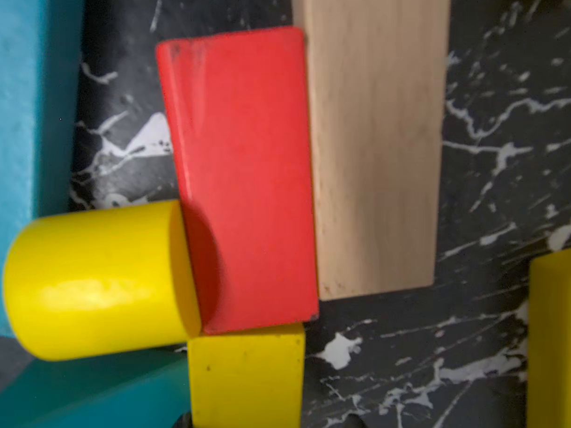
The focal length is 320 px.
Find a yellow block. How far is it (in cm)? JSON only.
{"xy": [244, 366], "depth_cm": 8.0}
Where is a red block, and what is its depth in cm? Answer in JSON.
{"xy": [232, 77], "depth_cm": 6.2}
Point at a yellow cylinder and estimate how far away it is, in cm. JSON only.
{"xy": [98, 276], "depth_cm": 5.8}
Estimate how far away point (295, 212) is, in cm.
7.1
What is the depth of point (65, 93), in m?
0.068
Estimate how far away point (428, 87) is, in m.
0.065
